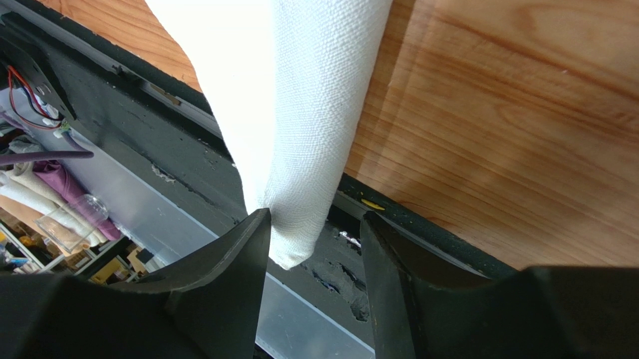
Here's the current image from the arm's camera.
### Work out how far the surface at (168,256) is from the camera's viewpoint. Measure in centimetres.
54.6 cm.

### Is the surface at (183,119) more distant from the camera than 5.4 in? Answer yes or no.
Yes.

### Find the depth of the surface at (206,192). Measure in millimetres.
236 mm.

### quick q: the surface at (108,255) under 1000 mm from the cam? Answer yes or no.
No.

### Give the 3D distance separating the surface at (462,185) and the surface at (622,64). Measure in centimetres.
4.9 cm.

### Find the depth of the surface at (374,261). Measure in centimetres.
10.9 cm.

